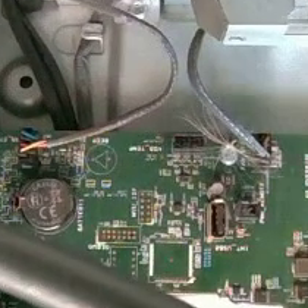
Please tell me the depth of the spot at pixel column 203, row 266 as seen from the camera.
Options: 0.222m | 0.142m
0.222m
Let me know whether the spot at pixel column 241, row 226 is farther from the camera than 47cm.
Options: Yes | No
No
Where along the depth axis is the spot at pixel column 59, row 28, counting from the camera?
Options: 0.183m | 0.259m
0.259m
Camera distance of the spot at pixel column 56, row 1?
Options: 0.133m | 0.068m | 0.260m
0.260m
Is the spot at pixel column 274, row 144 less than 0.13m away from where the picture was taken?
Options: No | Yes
No
